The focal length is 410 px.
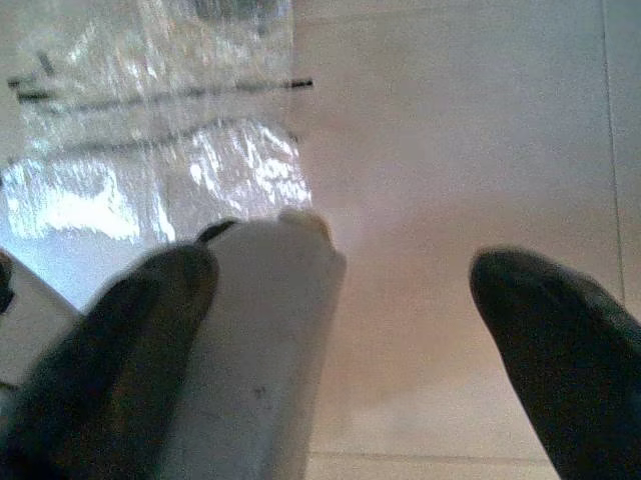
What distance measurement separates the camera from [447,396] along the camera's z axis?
50.2 centimetres

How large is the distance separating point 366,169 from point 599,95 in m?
0.300

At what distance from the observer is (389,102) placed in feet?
1.713

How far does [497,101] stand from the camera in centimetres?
51.0

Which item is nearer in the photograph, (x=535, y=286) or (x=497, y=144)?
(x=535, y=286)

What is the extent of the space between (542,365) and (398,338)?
450 mm

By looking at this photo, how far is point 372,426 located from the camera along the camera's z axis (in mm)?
516

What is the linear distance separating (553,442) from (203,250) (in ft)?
0.271

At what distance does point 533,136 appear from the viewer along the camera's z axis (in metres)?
0.505

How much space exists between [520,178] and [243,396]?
50.1 centimetres

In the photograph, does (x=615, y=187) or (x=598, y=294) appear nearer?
(x=598, y=294)

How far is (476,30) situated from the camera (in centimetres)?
51.7

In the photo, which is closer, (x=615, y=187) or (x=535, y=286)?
(x=535, y=286)

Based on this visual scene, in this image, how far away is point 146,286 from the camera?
73 millimetres

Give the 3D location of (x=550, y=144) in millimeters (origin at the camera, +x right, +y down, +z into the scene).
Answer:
(283, -114, 503)

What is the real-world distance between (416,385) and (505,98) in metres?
0.378

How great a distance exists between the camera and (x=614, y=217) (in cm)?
49.2

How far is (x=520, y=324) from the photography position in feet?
0.266

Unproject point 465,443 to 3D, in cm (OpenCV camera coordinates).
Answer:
(17.6, 25.6, 50.0)

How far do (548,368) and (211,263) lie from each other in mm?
74

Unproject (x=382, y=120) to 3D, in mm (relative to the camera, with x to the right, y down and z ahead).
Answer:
(77, -149, 521)
